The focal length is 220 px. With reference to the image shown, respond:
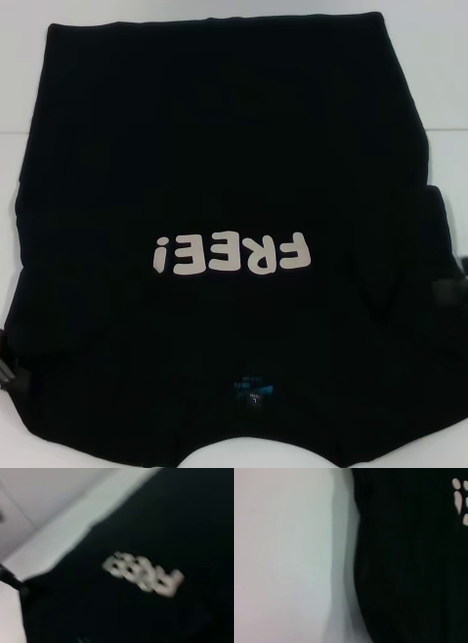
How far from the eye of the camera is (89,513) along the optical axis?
32.04 inches

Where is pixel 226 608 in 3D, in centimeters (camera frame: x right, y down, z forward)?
(14.4, 7.0, 30.1)

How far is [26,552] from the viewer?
0.783 meters

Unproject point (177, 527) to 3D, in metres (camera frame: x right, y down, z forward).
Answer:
(0.131, -0.065, 0.497)

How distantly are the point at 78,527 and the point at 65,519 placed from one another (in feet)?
0.478

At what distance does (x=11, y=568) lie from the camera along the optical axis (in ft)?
2.391

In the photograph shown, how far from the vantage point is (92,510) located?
2.710 ft

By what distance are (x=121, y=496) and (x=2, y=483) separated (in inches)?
15.77

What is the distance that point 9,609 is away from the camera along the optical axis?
542 millimetres

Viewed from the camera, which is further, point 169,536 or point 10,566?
point 10,566

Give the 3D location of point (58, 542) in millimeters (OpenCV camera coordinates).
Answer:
(-199, -45, 730)

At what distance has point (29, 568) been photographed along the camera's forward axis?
2.200 feet

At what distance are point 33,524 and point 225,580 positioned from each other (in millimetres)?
704

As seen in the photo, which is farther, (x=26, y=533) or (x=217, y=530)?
(x=26, y=533)

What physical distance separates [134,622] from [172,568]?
4.89 inches

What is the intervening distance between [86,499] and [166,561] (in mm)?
587

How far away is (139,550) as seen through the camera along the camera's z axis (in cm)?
48.9

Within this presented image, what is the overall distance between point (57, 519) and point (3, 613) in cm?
43.3

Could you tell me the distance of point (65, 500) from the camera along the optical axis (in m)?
0.862

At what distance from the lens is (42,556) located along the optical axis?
69.6 cm

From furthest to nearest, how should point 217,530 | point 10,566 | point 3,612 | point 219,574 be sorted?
1. point 10,566
2. point 3,612
3. point 217,530
4. point 219,574

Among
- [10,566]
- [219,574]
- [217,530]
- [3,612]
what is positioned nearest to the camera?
[219,574]
